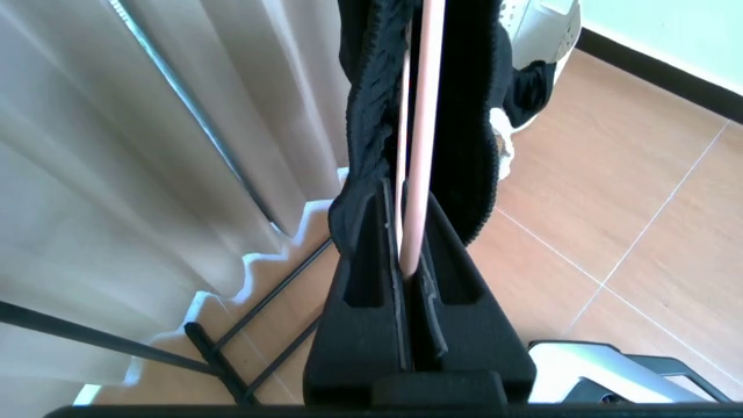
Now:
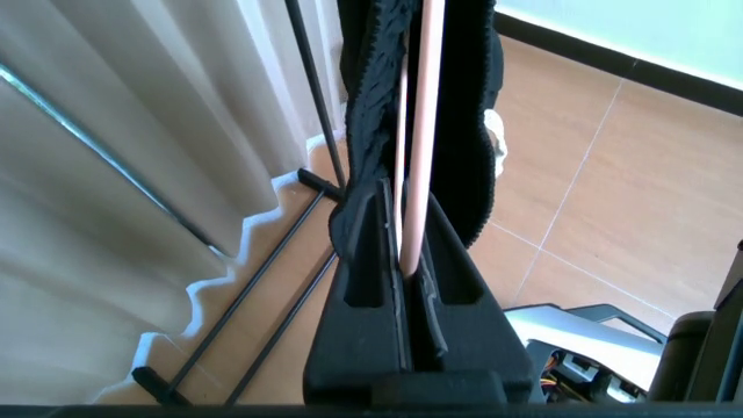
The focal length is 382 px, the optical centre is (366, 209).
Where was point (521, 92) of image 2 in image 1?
[607, 119]
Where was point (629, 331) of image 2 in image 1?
[697, 393]
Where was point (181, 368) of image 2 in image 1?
[227, 331]
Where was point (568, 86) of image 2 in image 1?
[661, 120]
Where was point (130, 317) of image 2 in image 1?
[190, 272]
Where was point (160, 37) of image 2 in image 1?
[270, 17]
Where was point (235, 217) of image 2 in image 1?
[299, 199]
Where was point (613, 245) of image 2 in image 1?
[687, 297]
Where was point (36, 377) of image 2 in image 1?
[107, 311]
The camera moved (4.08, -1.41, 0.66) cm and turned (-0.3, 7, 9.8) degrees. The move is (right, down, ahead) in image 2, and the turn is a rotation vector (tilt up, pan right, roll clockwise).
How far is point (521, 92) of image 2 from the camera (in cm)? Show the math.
In image 1: (607, 119)
Lens distortion: small
Without the rotation = (607, 119) rotated by (0.3, -7, -9.8) degrees = (529, 89)
Parallax in x = 529 - 521 = 8 px, too small to triangulate
Depth by eye ≈ 145.1 cm
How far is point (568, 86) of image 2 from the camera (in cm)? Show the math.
In image 1: (661, 120)
Lens distortion: small
Without the rotation = (661, 120) rotated by (0.3, -7, -9.8) degrees = (576, 83)
Parallax in x = 576 - 568 = 8 px, too small to triangulate
Depth by eye ≈ 144.3 cm
